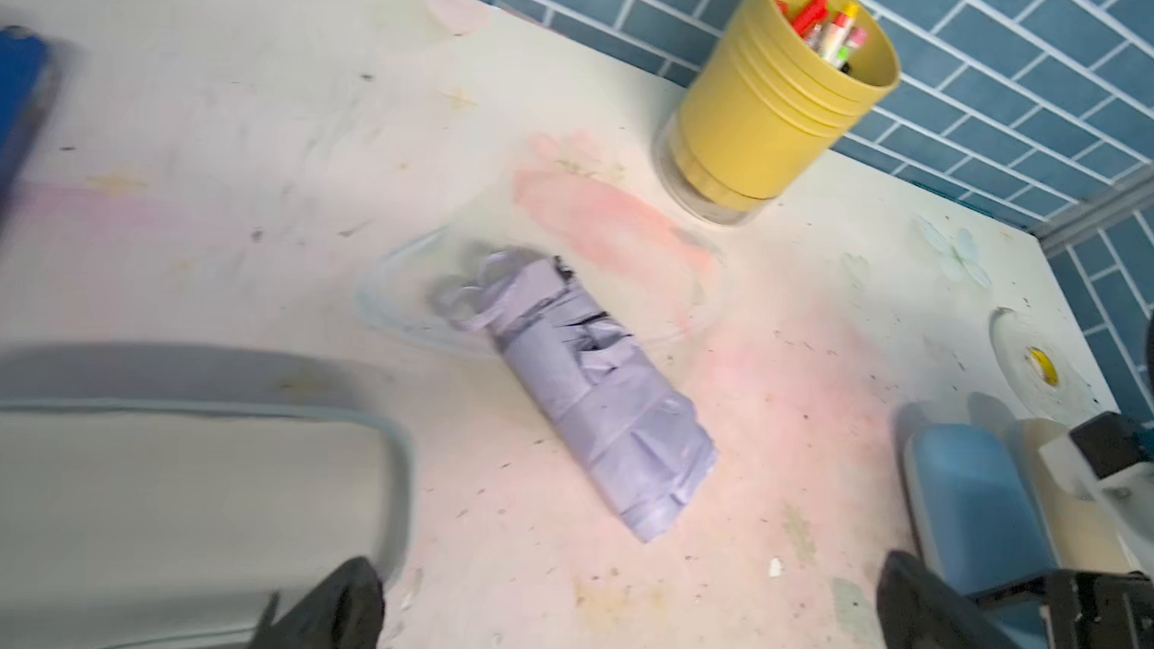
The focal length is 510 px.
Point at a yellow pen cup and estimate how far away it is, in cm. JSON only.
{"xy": [773, 100], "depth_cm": 33.5}
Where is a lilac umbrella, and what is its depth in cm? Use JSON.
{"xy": [592, 408], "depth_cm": 27.2}
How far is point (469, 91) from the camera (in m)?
0.385
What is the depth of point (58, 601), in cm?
18.4
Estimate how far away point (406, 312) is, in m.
0.287
